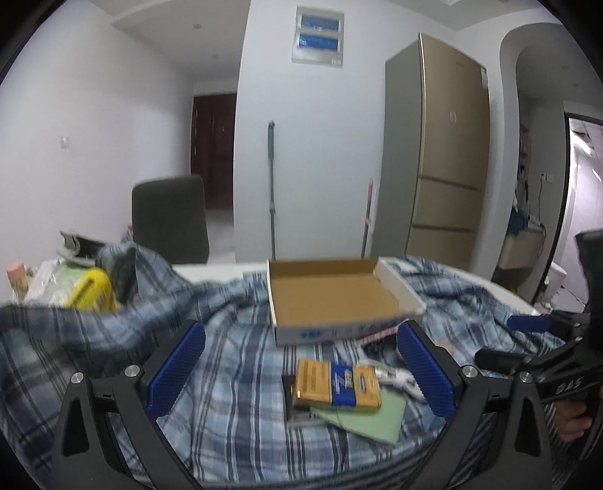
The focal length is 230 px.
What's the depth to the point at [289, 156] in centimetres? Approx. 133.9cm
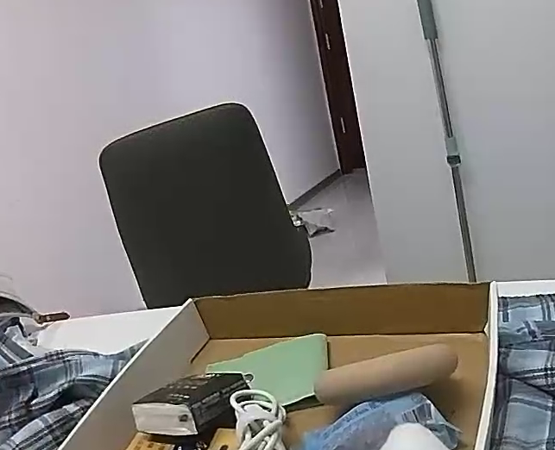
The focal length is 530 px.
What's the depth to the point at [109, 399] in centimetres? Approx. 32.9cm
